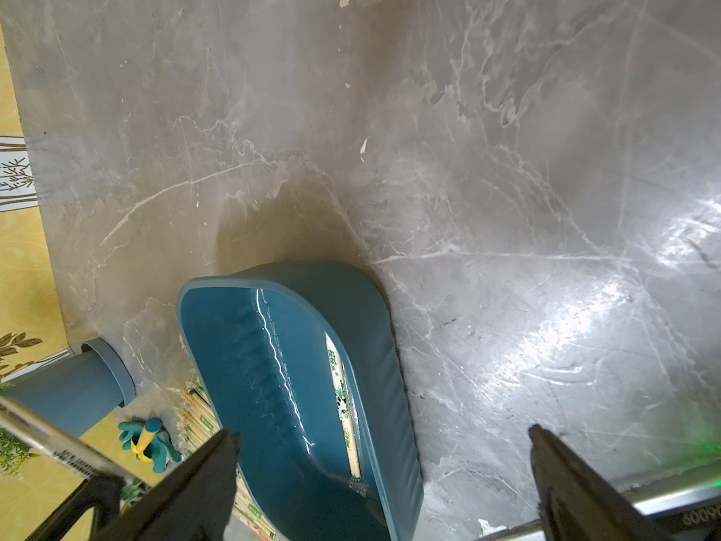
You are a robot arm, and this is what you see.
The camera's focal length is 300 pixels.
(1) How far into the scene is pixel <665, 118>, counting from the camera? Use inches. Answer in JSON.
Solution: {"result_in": 4.5}
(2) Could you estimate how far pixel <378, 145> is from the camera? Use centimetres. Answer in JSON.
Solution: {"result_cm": 17.9}
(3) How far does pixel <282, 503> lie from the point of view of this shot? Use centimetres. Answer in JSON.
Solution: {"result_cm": 29.7}
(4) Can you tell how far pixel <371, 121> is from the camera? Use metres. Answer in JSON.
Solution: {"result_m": 0.176}
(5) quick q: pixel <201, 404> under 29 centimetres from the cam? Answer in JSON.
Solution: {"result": false}
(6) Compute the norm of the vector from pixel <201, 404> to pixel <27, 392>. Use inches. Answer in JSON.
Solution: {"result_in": 10.7}
